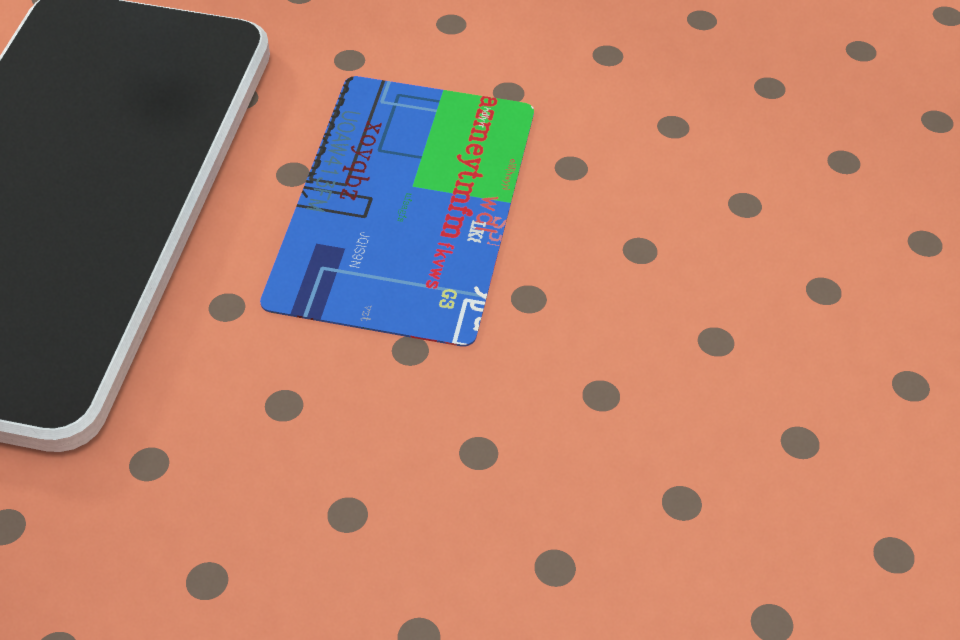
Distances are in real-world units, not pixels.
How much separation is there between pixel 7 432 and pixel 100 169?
0.080 m

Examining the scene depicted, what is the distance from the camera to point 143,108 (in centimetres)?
37.0

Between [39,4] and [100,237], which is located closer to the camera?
[100,237]

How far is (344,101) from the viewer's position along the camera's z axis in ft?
1.262

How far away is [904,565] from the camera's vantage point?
0.301m

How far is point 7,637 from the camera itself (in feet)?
0.938

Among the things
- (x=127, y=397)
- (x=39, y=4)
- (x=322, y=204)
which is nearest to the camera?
(x=127, y=397)

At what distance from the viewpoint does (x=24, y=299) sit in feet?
1.082

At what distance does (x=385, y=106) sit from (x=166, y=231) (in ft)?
0.246

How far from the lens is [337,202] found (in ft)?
1.185

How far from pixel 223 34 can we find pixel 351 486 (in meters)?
0.148

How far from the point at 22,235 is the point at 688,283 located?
165mm

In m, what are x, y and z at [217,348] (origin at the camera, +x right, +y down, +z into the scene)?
(-0.063, 0.007, 0.332)

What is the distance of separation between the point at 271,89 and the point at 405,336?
9.5 cm

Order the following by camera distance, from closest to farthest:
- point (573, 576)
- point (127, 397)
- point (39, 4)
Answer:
point (573, 576)
point (127, 397)
point (39, 4)

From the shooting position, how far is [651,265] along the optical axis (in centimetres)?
35.2

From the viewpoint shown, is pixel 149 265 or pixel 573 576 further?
pixel 149 265

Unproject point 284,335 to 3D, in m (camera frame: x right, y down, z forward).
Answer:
(-0.047, 0.004, 0.335)

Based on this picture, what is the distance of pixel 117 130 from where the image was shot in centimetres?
36.5

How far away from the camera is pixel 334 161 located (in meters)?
0.370

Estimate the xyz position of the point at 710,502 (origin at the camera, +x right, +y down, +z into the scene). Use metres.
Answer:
(0.051, 0.041, 0.310)

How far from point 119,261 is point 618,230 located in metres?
0.125
